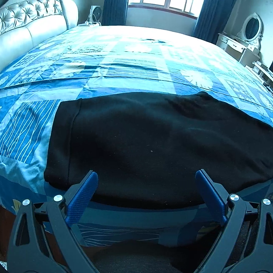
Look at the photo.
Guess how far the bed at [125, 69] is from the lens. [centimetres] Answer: 34.4 cm
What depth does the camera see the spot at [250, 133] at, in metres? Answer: 0.218 m
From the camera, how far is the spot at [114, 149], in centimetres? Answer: 16.1 cm
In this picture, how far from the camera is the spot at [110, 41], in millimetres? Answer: 564 mm
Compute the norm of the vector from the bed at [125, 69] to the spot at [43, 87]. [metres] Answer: 0.249 m
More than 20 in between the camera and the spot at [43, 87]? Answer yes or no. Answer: No
